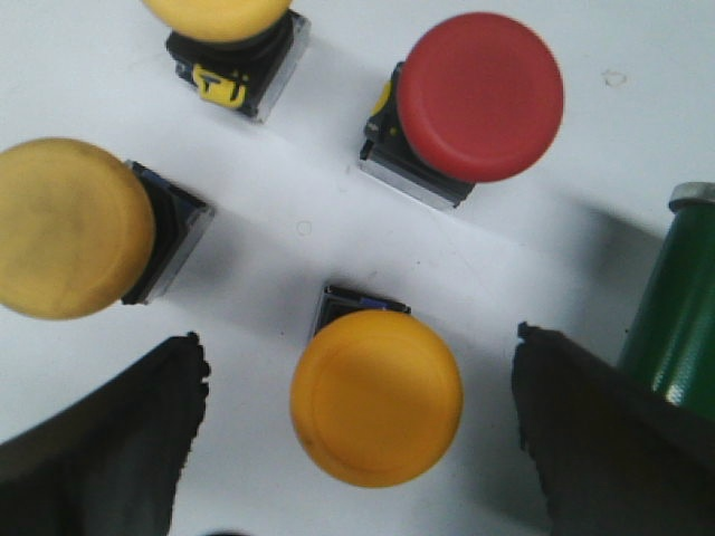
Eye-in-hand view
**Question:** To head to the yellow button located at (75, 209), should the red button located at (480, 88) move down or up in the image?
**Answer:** down

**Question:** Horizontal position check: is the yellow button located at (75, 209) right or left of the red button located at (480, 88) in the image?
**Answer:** left

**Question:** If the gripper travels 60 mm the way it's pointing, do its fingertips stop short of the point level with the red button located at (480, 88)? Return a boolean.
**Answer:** false

